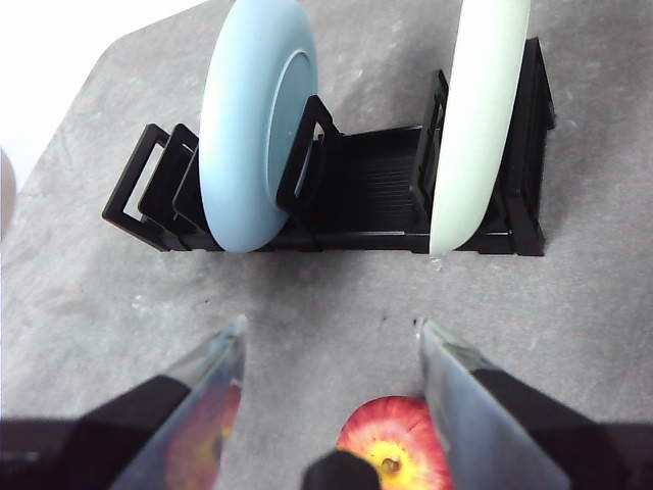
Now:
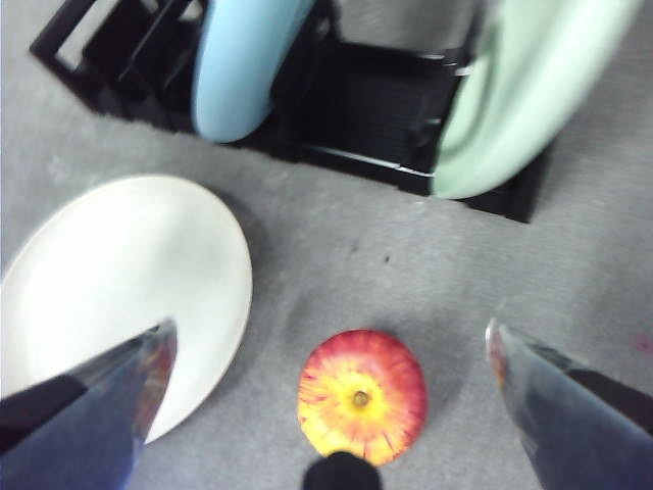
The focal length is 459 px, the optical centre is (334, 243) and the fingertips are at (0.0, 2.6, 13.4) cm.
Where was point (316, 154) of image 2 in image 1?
[334, 240]
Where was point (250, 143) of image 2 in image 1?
[281, 243]
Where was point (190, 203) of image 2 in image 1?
[241, 308]
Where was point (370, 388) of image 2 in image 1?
[397, 454]
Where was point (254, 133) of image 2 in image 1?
[279, 234]
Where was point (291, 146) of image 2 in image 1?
[312, 238]
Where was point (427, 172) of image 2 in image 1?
[428, 231]
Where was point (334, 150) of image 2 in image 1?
[348, 232]
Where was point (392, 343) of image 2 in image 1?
[410, 404]
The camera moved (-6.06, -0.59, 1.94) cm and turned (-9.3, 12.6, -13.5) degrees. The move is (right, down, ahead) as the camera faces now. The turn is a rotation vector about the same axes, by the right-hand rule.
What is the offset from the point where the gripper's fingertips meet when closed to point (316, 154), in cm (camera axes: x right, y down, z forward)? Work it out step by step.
Match in image 1: (334, 240)
Lens distortion: small
With the camera's turn undone = (334, 240) rotated by (9.3, -12.6, 13.5) degrees = (241, 152)
Shift in x = 241 - 316 = -75 px
Pixels from centre = 241 - 334 = -93 px
Depth = (focal length * move right - pixels from centre * move ahead) / shift = (459 * (-6.06) - (-93) * 1.94) / (-75) = (-2781.54 - (-180.42)) / (-75) = -2601.12 / (-75) = 34.7 cm
Right of the camera = (x - centre x) * depth / focal length = (316 - 334) * 34.7 / 459 = -1.4 cm
Down from the camera = (y - centre y) * depth / focal length = (154 - 243) * 34.7 / 459 = -6.7 cm
Offset = (right, down, depth) - fingertips = (-1.4, -6.7, 34.7) - (0.0, 2.6, 13.4) = (-1.4, -9.3, 21.3) cm
Would the fingertips close on that exact spot? no
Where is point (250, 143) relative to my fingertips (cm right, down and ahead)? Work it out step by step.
Match in image 1: (281, 243)
Lens distortion: small
With the camera's turn undone = (281, 243) rotated by (9.3, -12.6, 13.5) degrees = (184, 140)
Shift in x = 184 - 250 = -66 px
Pixels from centre = 184 - 334 = -150 px
Depth = (focal length * move right - pixels from centre * move ahead) / shift = (459 * (-6.06) - (-150) * 1.94) / (-66) = (-2781.54 - (-291)) / (-66) = -2490.54 / (-66) = 37.7 cm
Right of the camera = (x - centre x) * depth / focal length = (250 - 334) * 37.7 / 459 = -6.9 cm
Down from the camera = (y - centre y) * depth / focal length = (143 - 243) * 37.7 / 459 = -8.2 cm
Offset = (right, down, depth) - fingertips = (-6.9, -8.2, 37.7) - (0.0, 2.6, 13.4) = (-6.9, -10.8, 24.3) cm
Would the fingertips close on that exact spot? no
